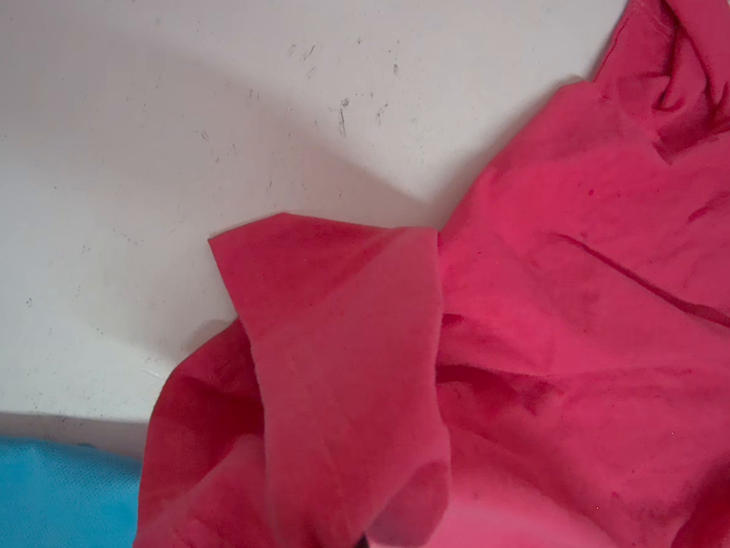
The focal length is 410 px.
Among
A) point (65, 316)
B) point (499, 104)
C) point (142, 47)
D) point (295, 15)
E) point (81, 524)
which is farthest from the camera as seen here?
point (499, 104)

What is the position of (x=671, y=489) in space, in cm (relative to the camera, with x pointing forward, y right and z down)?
(31.8, 22.1, 14.8)

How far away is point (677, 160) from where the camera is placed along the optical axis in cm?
33.4

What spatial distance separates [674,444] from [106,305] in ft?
1.304

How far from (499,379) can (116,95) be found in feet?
0.949

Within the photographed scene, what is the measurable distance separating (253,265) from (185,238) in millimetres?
43

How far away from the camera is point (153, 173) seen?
23.4cm

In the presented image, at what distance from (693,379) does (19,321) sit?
1.476 ft

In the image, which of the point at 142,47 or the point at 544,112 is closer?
the point at 142,47

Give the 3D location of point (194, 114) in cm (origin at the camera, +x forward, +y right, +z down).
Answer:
(24.5, -10.3, -8.9)

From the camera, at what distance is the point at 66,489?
0.622 feet

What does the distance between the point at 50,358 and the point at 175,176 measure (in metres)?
0.116

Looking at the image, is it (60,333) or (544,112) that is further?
(544,112)

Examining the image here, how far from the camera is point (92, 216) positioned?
8.71 inches

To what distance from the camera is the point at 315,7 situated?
276 millimetres

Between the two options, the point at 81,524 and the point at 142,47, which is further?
the point at 142,47

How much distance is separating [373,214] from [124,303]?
0.158 meters

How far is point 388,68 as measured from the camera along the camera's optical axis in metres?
0.287

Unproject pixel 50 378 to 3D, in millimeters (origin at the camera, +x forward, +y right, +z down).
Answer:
(206, -171, 53)

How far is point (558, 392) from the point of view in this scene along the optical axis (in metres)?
0.295

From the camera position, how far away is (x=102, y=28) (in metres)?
0.234

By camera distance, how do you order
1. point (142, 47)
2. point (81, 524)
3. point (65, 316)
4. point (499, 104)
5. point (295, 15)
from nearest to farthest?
point (81, 524) → point (65, 316) → point (142, 47) → point (295, 15) → point (499, 104)

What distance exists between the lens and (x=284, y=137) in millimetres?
260
